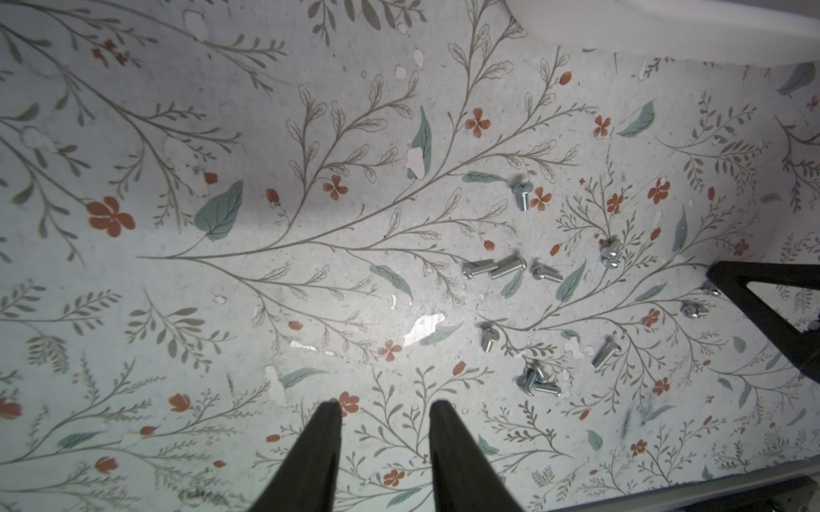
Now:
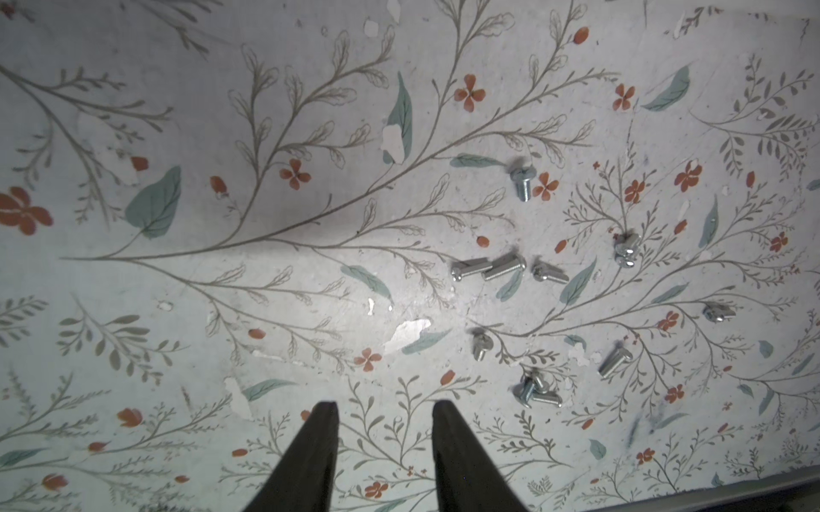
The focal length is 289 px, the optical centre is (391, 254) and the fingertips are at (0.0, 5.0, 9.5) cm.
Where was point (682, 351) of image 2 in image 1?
[665, 345]
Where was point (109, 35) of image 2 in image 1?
[197, 77]
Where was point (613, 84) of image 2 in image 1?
[592, 116]
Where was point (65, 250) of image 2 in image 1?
[142, 250]
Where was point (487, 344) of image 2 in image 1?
[493, 337]
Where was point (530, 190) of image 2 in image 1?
[528, 201]
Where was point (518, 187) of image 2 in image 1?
[518, 199]
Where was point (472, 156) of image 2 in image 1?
[479, 173]
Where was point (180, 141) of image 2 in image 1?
[244, 160]
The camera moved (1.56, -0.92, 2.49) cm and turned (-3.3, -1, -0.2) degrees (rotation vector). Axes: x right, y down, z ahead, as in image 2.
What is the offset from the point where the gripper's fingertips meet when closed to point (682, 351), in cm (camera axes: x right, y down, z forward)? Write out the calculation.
Match in image 1: (665, 345)
Lens distortion: small
With the camera's turn undone = (665, 345) rotated by (3.3, 1, 0.2) degrees = (670, 329)
Shift in y = 329 - 351 = -22 px
Pixels from centre = 329 - 254 = 75 px
Depth = (focal length * move down - pixels from centre * move ahead) / shift = (289 * (-0.92) - 75 * 2.49) / (-22) = (-265.88 - 186.75) / (-22) = -452.63 / (-22) = 20.6 cm
Right of the camera ~ 21.0 cm
Down from the camera ~ 6.5 cm
From the fingertips = (right, down, depth) - fingertips = (21.0, 6.5, 20.6) - (0.0, 5.0, 9.5) = (21.0, 1.5, 11.1) cm
Between the fingers? no
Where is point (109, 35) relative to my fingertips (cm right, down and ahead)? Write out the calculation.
Match in image 1: (197, 77)
Lens distortion: small
With the camera's turn undone = (197, 77) rotated by (3.3, 1, 0.2) degrees = (198, 55)
Shift in x = 198 - 109 = 89 px
Pixels from centre = 198 - 391 = -193 px
Depth = (focal length * move right - pixels from centre * move ahead) / shift = (289 * 1.56 - (-193) * 2.49) / 89 = (450.84 - (-480.57)) / 89 = 931.41 / 89 = 10.5 cm
Right of the camera ~ -10.3 cm
Down from the camera ~ -7.5 cm
From the fingertips = (right, down, depth) - fingertips = (-10.3, -7.5, 10.5) - (0.0, 5.0, 9.5) = (-10.3, -12.5, 1.0) cm
Between the fingers? no
